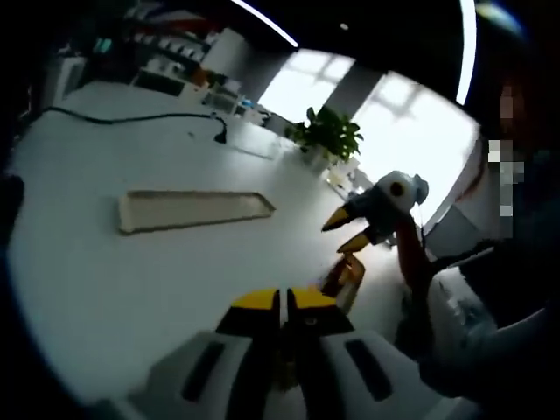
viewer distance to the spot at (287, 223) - 33 centimeters
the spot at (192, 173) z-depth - 27 centimeters
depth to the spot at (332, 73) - 275 centimeters
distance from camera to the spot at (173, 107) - 54 centimeters
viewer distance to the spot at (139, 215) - 15 centimeters
